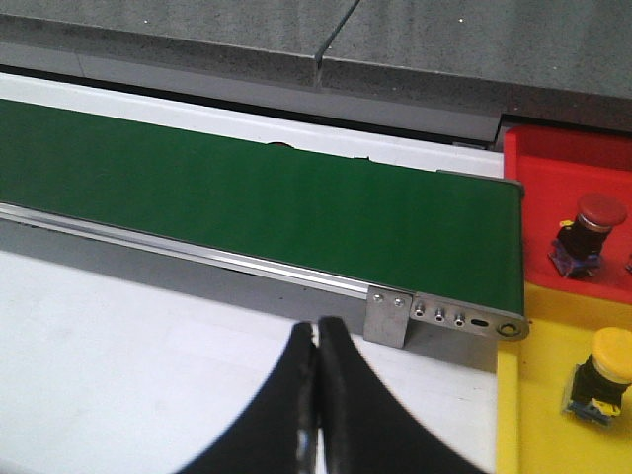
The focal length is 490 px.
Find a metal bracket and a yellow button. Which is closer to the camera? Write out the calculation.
Metal bracket: pixel (387, 305), depth ≈ 36.4 cm
Yellow button: pixel (610, 341), depth ≈ 31.3 cm
Depths: 31.3 < 36.4
Answer: yellow button
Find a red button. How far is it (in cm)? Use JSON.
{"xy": [602, 209], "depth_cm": 40.2}
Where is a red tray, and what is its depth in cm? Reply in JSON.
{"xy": [560, 165], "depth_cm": 57.3}
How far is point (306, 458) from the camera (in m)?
0.064
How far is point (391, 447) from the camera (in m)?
0.065
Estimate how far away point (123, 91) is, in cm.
72.0
